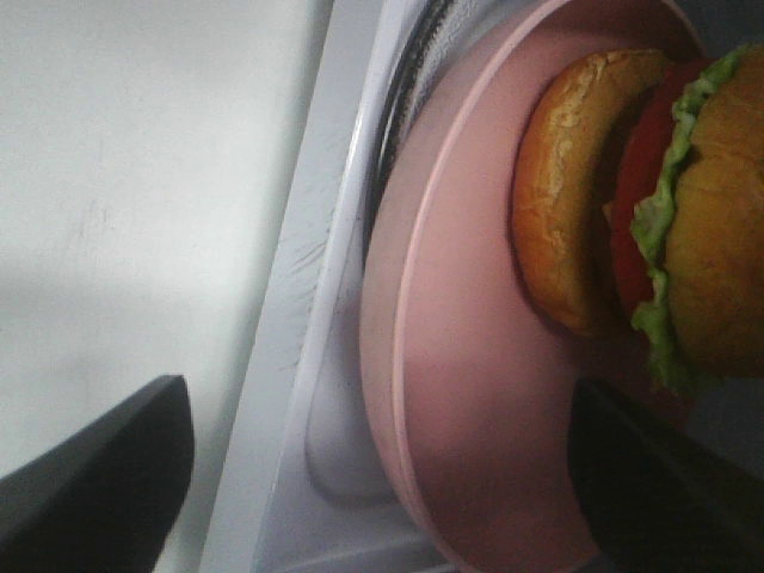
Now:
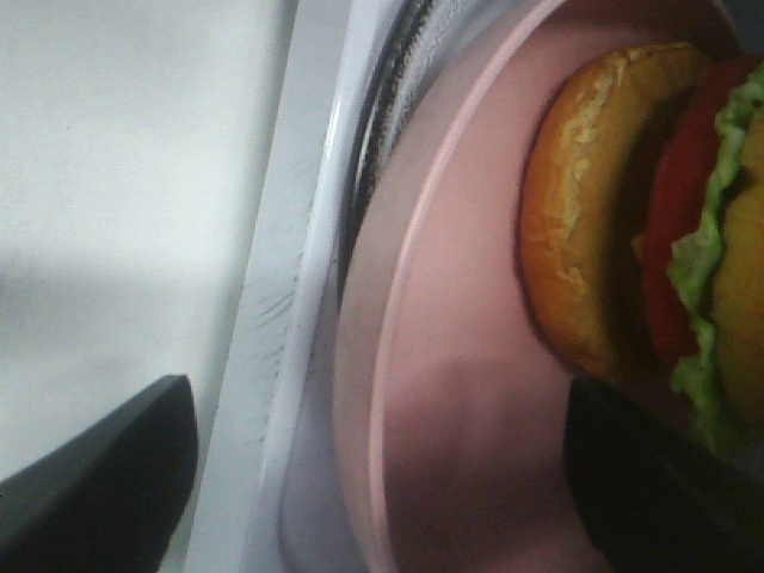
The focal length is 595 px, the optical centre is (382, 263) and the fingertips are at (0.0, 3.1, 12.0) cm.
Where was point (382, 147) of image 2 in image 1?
[403, 124]
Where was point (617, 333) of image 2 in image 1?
[590, 290]
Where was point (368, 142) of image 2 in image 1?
[392, 119]
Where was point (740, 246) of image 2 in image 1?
[689, 208]
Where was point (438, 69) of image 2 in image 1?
[450, 62]
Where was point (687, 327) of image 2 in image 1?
[644, 275]
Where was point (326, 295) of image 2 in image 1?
[353, 246]
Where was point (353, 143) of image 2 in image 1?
[380, 120]
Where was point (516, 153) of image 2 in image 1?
[511, 135]
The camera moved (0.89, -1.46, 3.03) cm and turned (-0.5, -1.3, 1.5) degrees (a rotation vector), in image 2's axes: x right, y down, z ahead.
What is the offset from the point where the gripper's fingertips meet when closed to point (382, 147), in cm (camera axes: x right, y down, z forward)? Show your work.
In image 1: (403, 124)
Lens distortion: small
Without the rotation = (403, 124) rotated by (0.5, 1.3, -1.5) degrees = (413, 118)
Parallax in x = 413 − 382 = 31 px
Pixels from centre = 413 − 382 = 31 px
Depth = (focal length × move right − pixels from centre × move ahead) ÷ parallax = (595 × 0.89 − 31 × 3.03) ÷ 31 = (529.55 − 93.93) ÷ 31 = 435.62 ÷ 31 = 14.1 cm
Right of the camera = (x − centre x) × depth ÷ focal length = (382 − 382) × 14.1 ÷ 595 = 0.0 cm
Down from the camera = (y − centre y) × depth ÷ focal length = (147 − 263) × 14.1 ÷ 595 = -2.7 cm
Offset = (right, down, depth) − fingertips = (0.0, -2.7, 14.1) − (0.0, 3.1, 12.0) = (0.0, -5.8, 2.1) cm
Between the fingers? no
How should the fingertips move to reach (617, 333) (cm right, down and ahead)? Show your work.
In image 1: (590, 290)
Lens distortion: small
Without the rotation = (590, 290) rotated by (0.5, 1.3, -1.5) degrees = (606, 279)
Parallax in y = 279 − 333 = -54 px
Pixels from centre = 279 − 263 = 16 px
Depth = (focal length × move down − pixels from centre × move ahead) ÷ parallax = (595 × (-1.46) − 16 × 3.03) ÷ (-54) = (-868.7 − 48.48) ÷ (-54) = -917.18 ÷ (-54) = 17.0 cm
Right of the camera = (x − centre x) × depth ÷ focal length = (617 − 382) × 17.0 ÷ 595 = 6.7 cm
Down from the camera = (y − centre y) × depth ÷ focal length = (333 − 263) × 17.0 ÷ 595 = 2.0 cm
Offset = (right, down, depth) − fingertips = (6.7, 2.0, 17.0) − (0.0, 3.1, 12.0) = (6.7, -1.1, 5.0) cm
Between the fingers? no
